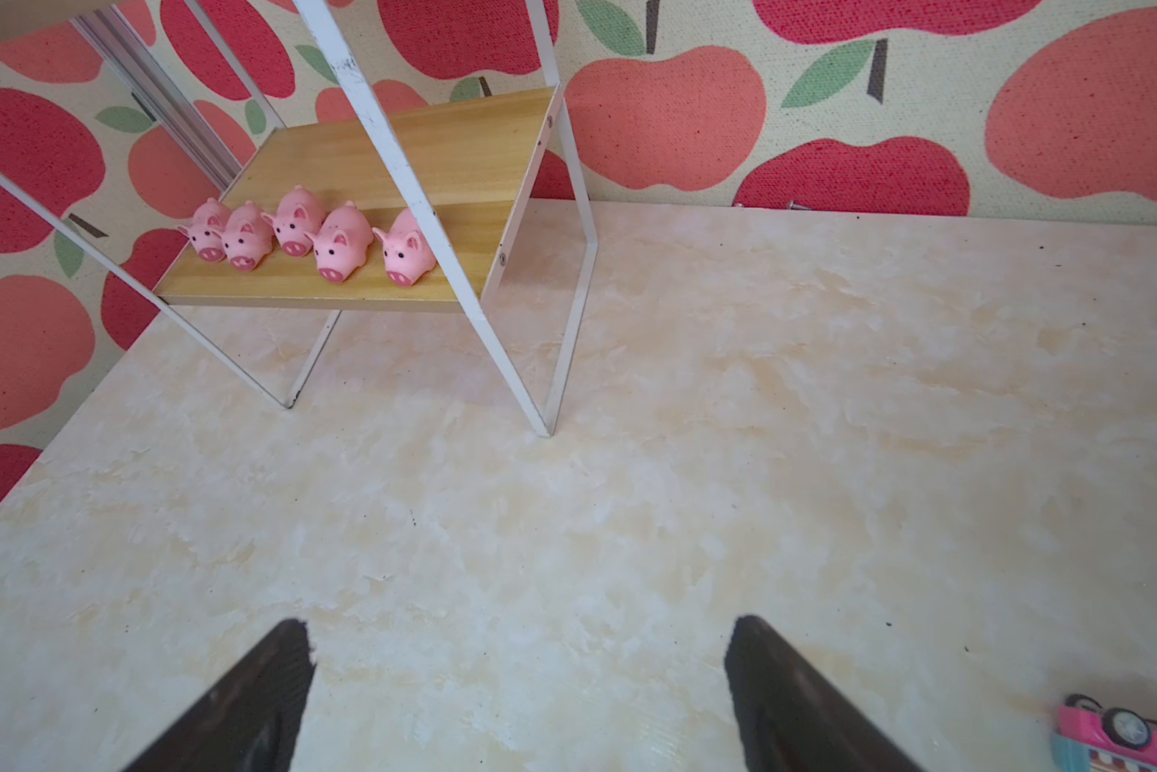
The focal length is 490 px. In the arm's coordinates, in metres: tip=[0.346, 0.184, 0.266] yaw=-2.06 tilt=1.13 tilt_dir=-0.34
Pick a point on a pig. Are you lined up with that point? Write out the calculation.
Pig: pixel (410, 258)
Where the gripper would land if it went straight down: (637, 715)
Offset right in the picture ≈ -0.082 m
Offset up in the picture ≈ 0.200 m
Picture right, in the arm's axes = (cos(yaw), sin(yaw)) = (cos(-2.06), sin(-2.06)) = (-0.470, -0.883)
Picture up, in the arm's axes = (-sin(yaw), cos(yaw)) = (0.883, -0.470)
Move = offset right × picture right + offset up × picture up = -0.082 × (-0.470, -0.883) + 0.200 × (0.883, -0.470) = (0.215, -0.022) m
Goal = tip + move = (0.346, 0.184) + (0.215, -0.022) = (0.561, 0.162) m
Length of the move = √(0.215² + (-0.022)²) = 0.216 m
Lined up (within 0.02 m)? 0.216 ≥ 0.02, so no
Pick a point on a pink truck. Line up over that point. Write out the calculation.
Pink truck: pixel (1091, 742)
Where the gripper would land if it went straight down: (637, 715)
Offset right in the picture ≈ 0.199 m
Offset up in the picture ≈ -0.015 m
Picture right, in the arm's axes = (cos(yaw), sin(yaw)) = (cos(-2.06), sin(-2.06)) = (-0.470, -0.883)
Picture up, in the arm's axes = (-sin(yaw), cos(yaw)) = (0.883, -0.470)
Move = offset right × picture right + offset up × picture up = 0.199 × (-0.470, -0.883) + (-0.015) × (0.883, -0.470) = (-0.107, -0.169) m
Goal = tip + move = (0.346, 0.184) + (-0.107, -0.169) = (0.239, 0.015) m
Length of the move = √((-0.107)² + (-0.169)²) = 0.200 m
Already lined up (within 0.02 m)? 0.200 ≥ 0.02, so no
